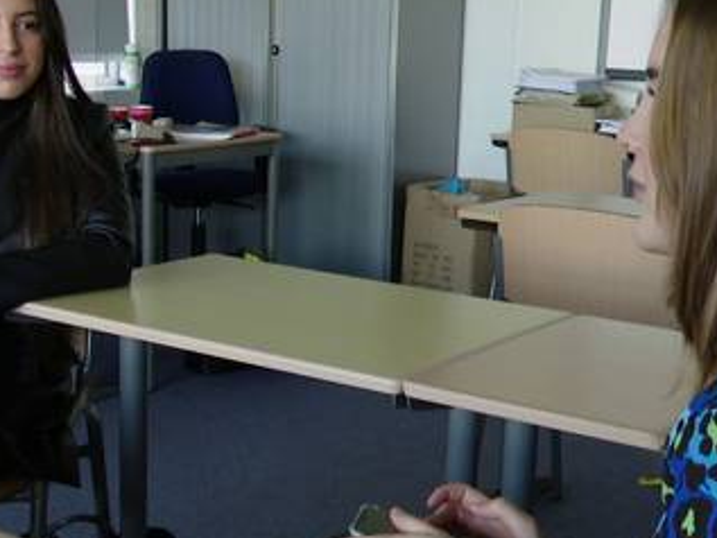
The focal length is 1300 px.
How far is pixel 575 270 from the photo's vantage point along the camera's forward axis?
2646 mm

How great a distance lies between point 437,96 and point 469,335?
149 inches

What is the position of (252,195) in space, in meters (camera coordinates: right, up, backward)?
(-0.43, 0.30, -5.29)

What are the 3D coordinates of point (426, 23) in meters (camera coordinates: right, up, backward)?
(0.28, 1.01, -5.44)

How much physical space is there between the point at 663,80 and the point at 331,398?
3.21 meters

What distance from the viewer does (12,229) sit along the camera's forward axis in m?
2.11

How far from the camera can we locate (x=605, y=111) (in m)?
5.08

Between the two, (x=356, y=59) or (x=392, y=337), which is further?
(x=356, y=59)

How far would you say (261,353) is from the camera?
1.76 metres

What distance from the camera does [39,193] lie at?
213cm

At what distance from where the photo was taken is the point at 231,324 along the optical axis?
75.8 inches

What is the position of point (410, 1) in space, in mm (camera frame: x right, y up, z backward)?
(209, 1075, -5321)

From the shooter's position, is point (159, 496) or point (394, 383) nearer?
point (394, 383)

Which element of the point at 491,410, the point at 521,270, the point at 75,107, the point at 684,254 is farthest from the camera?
the point at 521,270

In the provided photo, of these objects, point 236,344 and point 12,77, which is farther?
point 12,77

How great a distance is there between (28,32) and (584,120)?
3.12 meters

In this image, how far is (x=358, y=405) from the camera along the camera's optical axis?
4039 mm

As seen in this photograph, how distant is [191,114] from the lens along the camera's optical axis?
5495mm

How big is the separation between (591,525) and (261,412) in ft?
3.85

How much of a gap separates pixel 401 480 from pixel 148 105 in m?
2.58

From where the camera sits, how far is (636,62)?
5.12 m

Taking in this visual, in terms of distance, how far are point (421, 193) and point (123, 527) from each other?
10.9 feet

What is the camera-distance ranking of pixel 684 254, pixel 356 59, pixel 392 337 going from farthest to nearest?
pixel 356 59 > pixel 392 337 > pixel 684 254
